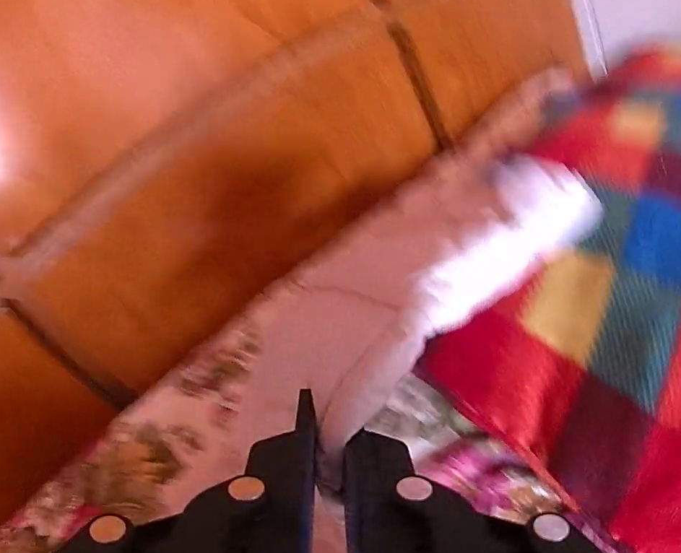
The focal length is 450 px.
In this picture, how far from the camera is the point at column 642, row 510?
a: 2.3 centimeters b: 5.0 centimeters c: 10.8 centimeters
Answer: c: 10.8 centimeters
Along the viewing direction, how far away is the point at column 583, row 101?
a: 56.4 centimeters b: 25.7 centimeters c: 123.6 centimeters d: 11.7 centimeters
Answer: b: 25.7 centimeters
What distance is the point at column 177, row 50 from the camera at?
a: 16.2 centimeters b: 28.3 centimeters
Answer: b: 28.3 centimeters
Is the point at column 118, row 423 nearer to the point the photo was taken from than the point at column 658, row 510?
a: Yes b: No
Answer: b: No
Which object, the point at column 6, row 408 or the point at column 33, row 536, has more distance to the camera?
a: the point at column 33, row 536 b: the point at column 6, row 408
Answer: b: the point at column 6, row 408
Between the point at column 6, row 408 and the point at column 642, row 510, what's the distance?
a: 17.2 centimeters b: 27.2 centimeters c: 43.0 centimeters
Answer: c: 43.0 centimeters
